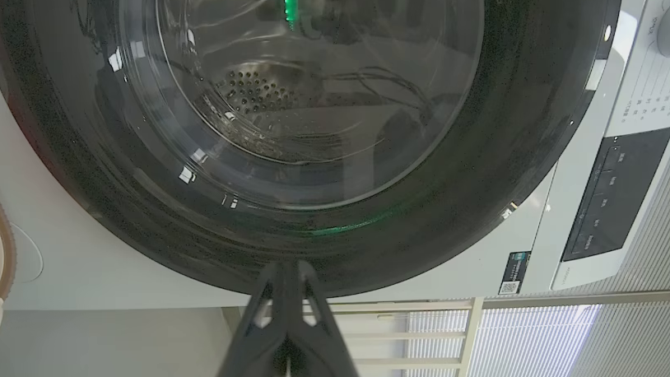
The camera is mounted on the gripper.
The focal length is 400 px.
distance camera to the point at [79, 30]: 357 millimetres
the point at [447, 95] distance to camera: 423 millimetres
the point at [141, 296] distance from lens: 470 millimetres
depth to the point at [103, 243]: 446 millimetres
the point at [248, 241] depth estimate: 460 millimetres
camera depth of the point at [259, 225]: 463 millimetres
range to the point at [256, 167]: 468 millimetres
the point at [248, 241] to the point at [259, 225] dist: 22 millimetres
